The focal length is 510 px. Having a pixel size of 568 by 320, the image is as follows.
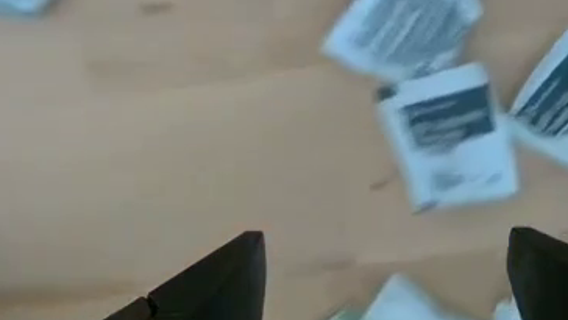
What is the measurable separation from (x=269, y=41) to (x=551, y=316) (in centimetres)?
15.6

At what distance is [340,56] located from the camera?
205 millimetres

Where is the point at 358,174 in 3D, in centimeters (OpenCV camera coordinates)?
(3.3, 0.6, 21.9)

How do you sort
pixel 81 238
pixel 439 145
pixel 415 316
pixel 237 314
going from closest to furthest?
pixel 237 314, pixel 439 145, pixel 415 316, pixel 81 238

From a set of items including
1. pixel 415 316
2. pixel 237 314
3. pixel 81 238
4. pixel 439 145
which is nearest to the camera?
pixel 237 314

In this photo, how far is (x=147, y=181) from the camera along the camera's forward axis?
23.7cm

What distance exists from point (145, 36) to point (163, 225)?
0.280 ft

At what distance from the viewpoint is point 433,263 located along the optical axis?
0.23 meters

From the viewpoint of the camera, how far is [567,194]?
206 millimetres

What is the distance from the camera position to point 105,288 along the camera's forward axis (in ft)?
0.84

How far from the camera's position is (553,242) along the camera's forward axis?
90mm

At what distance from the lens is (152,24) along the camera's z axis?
8.47 inches

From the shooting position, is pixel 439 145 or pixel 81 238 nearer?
pixel 439 145

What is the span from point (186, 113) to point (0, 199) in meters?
0.10

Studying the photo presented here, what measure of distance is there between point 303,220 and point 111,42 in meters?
0.11

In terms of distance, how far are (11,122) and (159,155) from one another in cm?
6.8

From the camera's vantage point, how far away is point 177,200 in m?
0.24

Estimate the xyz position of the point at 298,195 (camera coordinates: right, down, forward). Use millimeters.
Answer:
(7, 16, 226)

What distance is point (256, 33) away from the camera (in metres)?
0.21

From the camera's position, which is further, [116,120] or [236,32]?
[116,120]

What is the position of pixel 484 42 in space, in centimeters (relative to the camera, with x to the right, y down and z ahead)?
(8.0, -4.7, 19.4)

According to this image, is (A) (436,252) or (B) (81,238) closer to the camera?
(A) (436,252)
